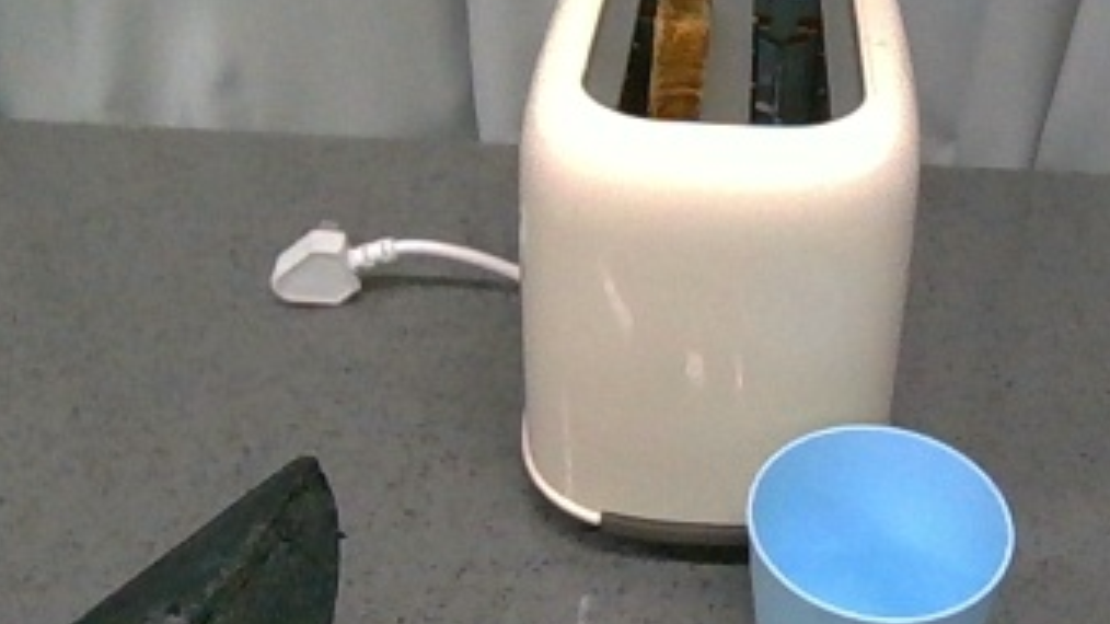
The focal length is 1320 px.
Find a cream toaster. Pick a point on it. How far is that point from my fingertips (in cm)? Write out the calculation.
Where the fingertips would meet: pixel (869, 545), depth ≈ 10.2 cm
Cream toaster: pixel (714, 234), depth ≈ 39.1 cm
Ahead = object depth - fingertip depth = 39.1 - 10.2 = 28.9 cm
Right of the fingertips ≈ -2.1 cm
Down from the fingertips ≈ -3.1 cm
Total distance = √(ahead² + right² + down²) = √(28.9² + (-2.1)² + (-3.1)²) = 29.1 cm
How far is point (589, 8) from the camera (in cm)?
46.4
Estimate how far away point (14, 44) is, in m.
0.709
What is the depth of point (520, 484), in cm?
49.6
